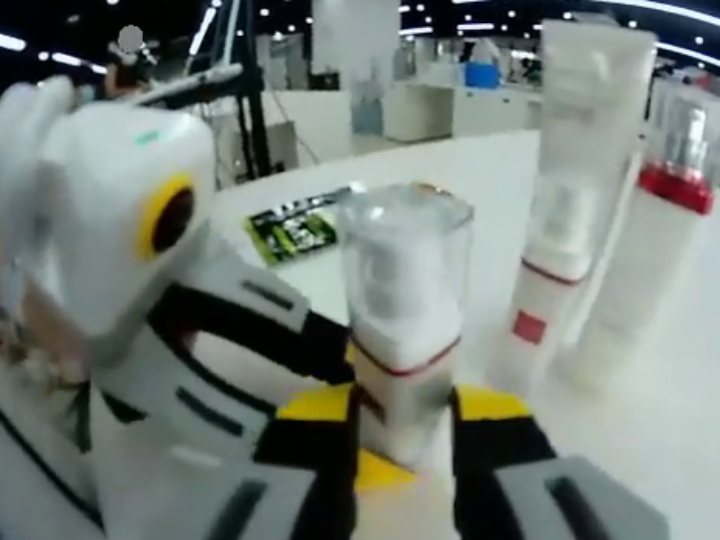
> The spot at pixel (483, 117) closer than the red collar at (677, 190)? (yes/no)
No
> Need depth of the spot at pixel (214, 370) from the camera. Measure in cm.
Roughly 19.1 cm
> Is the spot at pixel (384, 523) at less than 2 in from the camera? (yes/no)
No
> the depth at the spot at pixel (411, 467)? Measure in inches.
Roughly 5.1 in
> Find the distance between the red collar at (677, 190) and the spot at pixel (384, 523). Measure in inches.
Roughly 7.3 in
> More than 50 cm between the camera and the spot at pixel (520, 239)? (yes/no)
No
